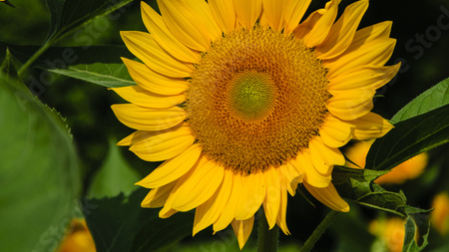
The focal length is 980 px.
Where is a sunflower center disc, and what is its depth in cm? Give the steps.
Position in the image: (256, 99)
Edge pixels: (211, 158), (301, 40)
Size in the image = sqrt((301 - 211)^2 + (158 - 40)^2) = 148 px
Actual size ≈ 9.1 cm
Distance from the camera = focal length * actual size / size in the image = 980 * 9.1 / 148 = 60.3 cm
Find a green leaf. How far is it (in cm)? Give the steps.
Position in the image: (83, 63)
Edge pixels: (11, 52), (127, 70)
Size in the image = sqrt((127 - 11)^2 + (70 - 52)^2) = 117 px
Actual size ≈ 7.2 cm
Distance from the camera = focal length * actual size / size in the image = 980 * 7.2 / 117 = 60.3 cm
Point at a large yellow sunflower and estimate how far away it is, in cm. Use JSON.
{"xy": [250, 92], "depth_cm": 61.1}
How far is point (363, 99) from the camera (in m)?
0.529
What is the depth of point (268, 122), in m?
0.589
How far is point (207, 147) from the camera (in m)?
0.591
